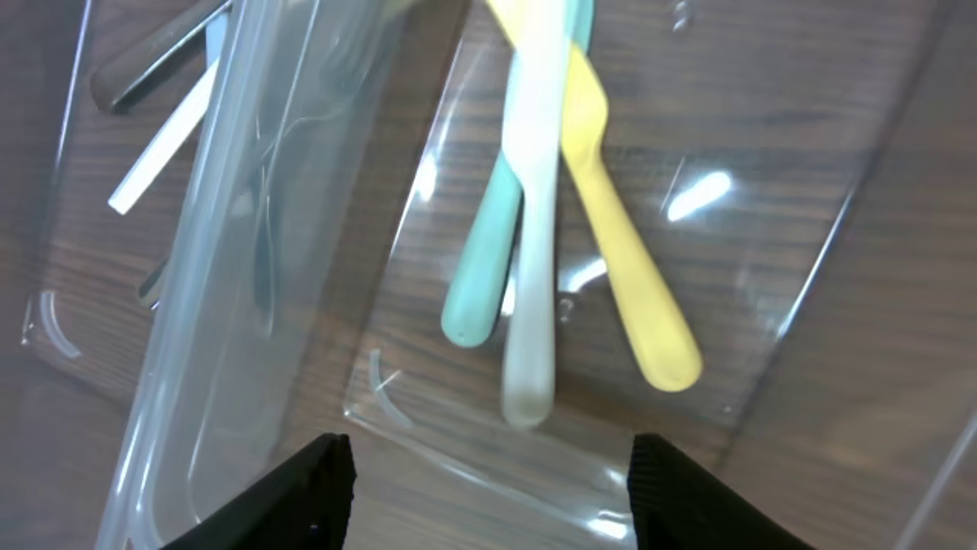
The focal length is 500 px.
Query: Do the jaws appear to the left of the white plastic utensil near (535, 106)?
Result: yes
Query: which direction does the pale blue handle near (477, 289) need to be dragged to reach the yellow plastic utensil near (660, 335), right or left?
Result: right
Query: In the frame, which way do you look from the pale blue handle near (477, 289) to find the white plastic utensil near (535, 106): down or up?
Result: up
Query: Image-space vertical direction needed to move the white plastic utensil near (535, 106) onto the yellow plastic utensil near (660, 335): up or down?
Result: down
Query: After a forward step of 6cm, would the gripper's fingertips sit short of the pale blue handle near (477, 289)?
Result: yes
